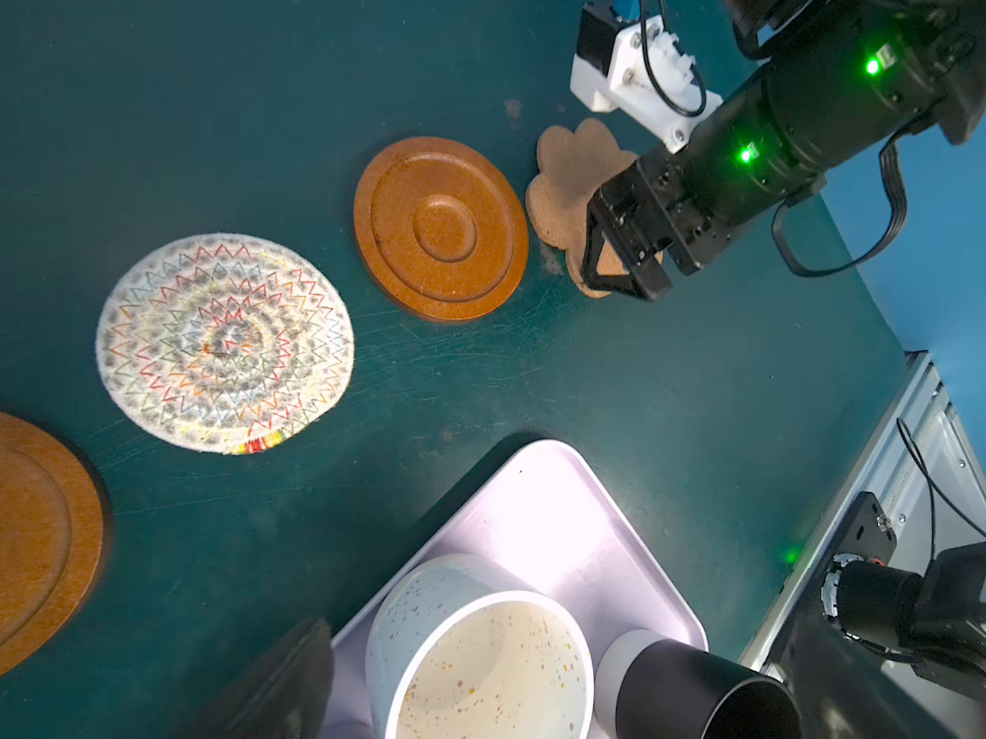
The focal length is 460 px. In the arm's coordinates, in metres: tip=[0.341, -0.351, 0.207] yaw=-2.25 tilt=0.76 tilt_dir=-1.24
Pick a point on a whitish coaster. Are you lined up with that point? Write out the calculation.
Whitish coaster: pixel (225, 343)
Spot straight below the gripper: (400, 518)
Offset right in the image ≈ -0.089 m
Offset up in the image ≈ 0.085 m
Image right, in the arm's axes = (cos(yaw), sin(yaw)) = (cos(-2.25), sin(-2.25)) = (-0.628, -0.778)
Image up, in the arm's axes = (-sin(yaw), cos(yaw)) = (0.778, -0.628)
Move = offset right × image right + offset up × image up = -0.089 × (-0.628, -0.778) + 0.085 × (0.778, -0.628) = (0.122, 0.016) m
New position = tip + move = (0.341, -0.351) + (0.122, 0.016) = (0.463, -0.335) m
Distance to move = √(0.122² + 0.016²) = 0.123 m
Lined up (within 0.02 m)? 0.123 ≥ 0.02, so no
